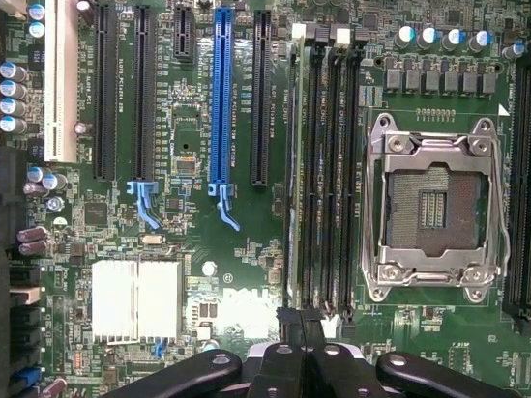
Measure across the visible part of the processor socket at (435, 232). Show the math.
Actual size ≈ 8.3 cm
Edge pixels: (434, 286), (439, 133)
Size in pixels = √((439 − 434)² + (286 − 133)²) = 153 px
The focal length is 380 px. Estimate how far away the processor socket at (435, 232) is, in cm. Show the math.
Distance from the camera = focal length × actual size ÷ size in pixels = 380 × 8.3 ÷ 153 = 20.6 cm
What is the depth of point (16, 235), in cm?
19.4
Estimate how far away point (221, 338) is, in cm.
20.9
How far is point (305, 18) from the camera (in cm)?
20.3
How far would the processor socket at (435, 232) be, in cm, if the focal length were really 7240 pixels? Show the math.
Distance from the camera = focal length × actual size ÷ size in pixels = 7240 × 8.3 ÷ 153 = 392.8 cm
